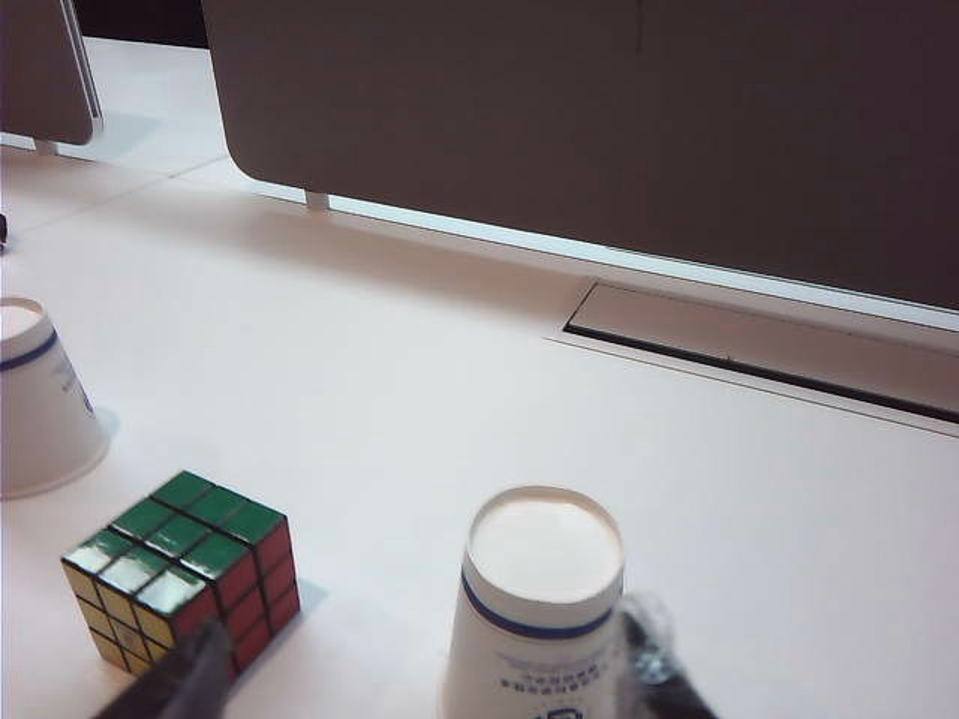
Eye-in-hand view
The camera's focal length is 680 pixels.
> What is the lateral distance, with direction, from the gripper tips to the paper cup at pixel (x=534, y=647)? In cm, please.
Right by 2.2 cm.
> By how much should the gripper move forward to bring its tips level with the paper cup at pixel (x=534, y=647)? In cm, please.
7.3 cm.
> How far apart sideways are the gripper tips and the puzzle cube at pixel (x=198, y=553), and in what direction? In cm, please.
Left by 10.0 cm.
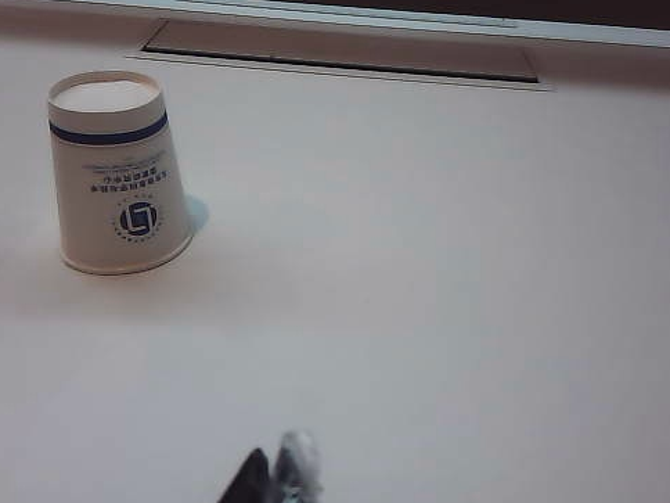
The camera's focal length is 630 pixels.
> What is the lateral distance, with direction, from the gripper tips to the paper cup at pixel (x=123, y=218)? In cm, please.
Left by 10.0 cm.
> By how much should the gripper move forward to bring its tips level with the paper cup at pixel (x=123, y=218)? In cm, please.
20.3 cm.
